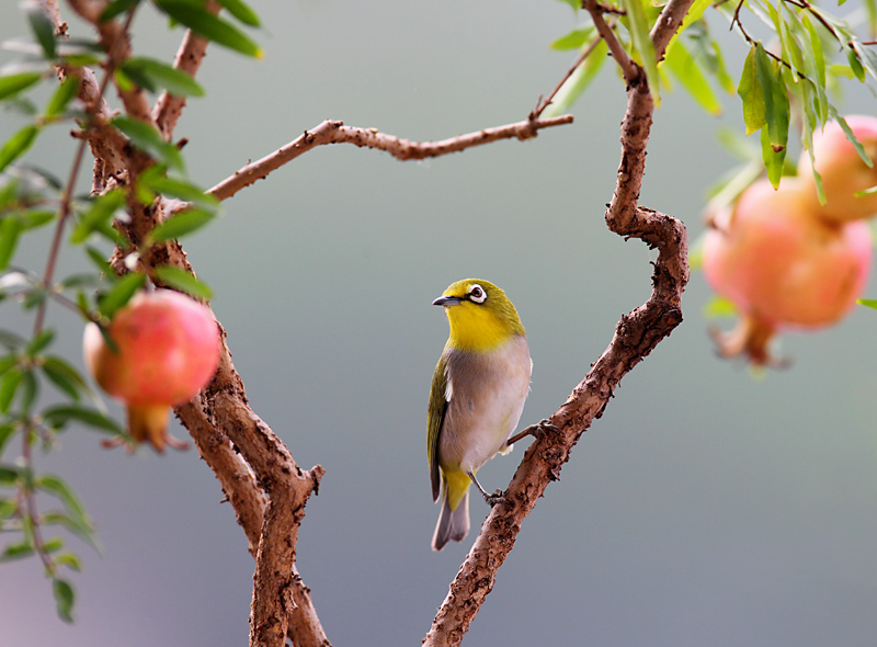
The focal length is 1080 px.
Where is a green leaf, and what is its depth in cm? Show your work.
Pixel: (752, 94)
Endpoints: (752, 46), (754, 132)
Apparent size = sqrt((754 - 752)**2 + (132 - 46)**2) = 86 px
Real size ~ 3.2 cm
Depth = focal length * real size / apparent size = 1080 * 3.2 / 86 = 40.2 cm
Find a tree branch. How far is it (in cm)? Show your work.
Pixel: (375, 142)
Endpoints: (211, 191), (569, 122)
Apparent size = sqrt((569 - 211)**2 + (191 - 122)**2) = 365 px
Real size ~ 16.5 cm
Depth = focal length * real size / apparent size = 1080 * 16.5 / 365 = 48.8 cm
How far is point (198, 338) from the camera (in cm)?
30.8
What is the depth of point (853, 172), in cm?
32.2
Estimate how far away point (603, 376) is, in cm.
54.1
